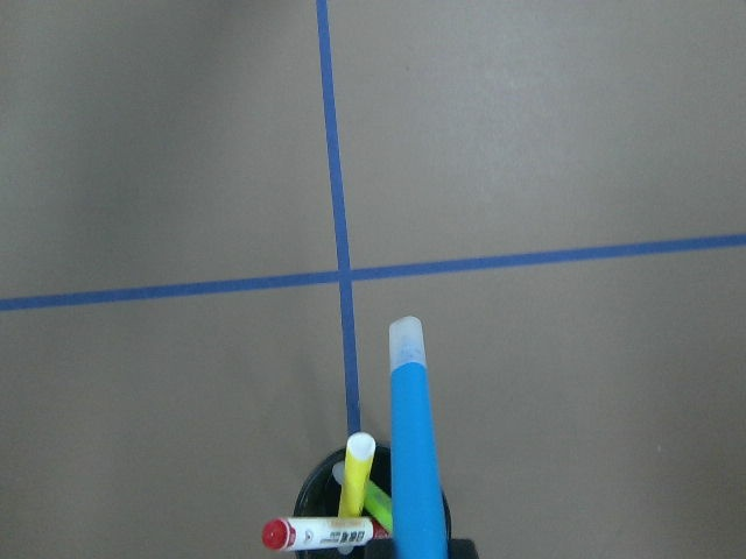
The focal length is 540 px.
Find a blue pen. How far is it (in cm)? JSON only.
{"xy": [415, 480], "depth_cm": 15.6}
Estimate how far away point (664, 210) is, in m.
0.45
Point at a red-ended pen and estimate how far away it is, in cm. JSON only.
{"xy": [301, 532], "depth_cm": 26.2}
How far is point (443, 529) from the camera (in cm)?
14.4
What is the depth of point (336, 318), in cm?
43.2
